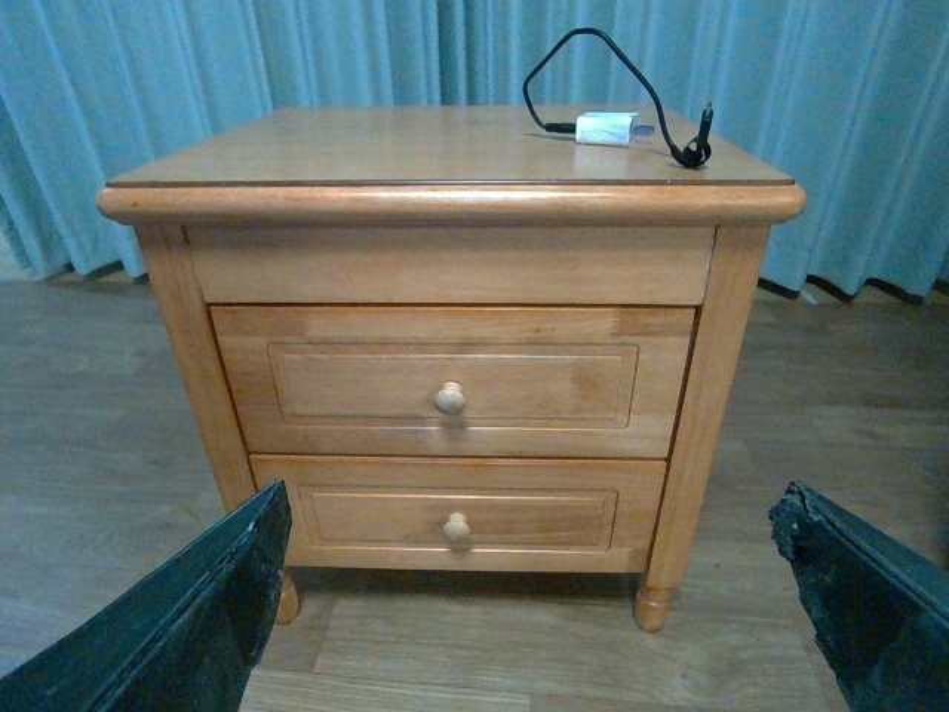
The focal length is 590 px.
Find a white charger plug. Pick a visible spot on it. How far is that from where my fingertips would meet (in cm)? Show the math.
Where the fingertips would meet: pixel (521, 495), depth ≈ 10.0 cm
White charger plug: pixel (608, 129), depth ≈ 47.3 cm
Forward = object depth − fingertip depth = 47.3 − 10.0 = 37.3 cm
Right of the fingertips ≈ 9.9 cm
Down from the fingertips ≈ -21.0 cm
Distance = √(forward² + right² + down²) = √(37.3² + 9.9² + (-21.0)²) = 43.9 cm
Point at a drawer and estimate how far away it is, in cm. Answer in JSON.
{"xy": [452, 380], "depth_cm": 47.1}
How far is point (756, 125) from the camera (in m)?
1.150
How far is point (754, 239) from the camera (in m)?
0.397
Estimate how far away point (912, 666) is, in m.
0.072
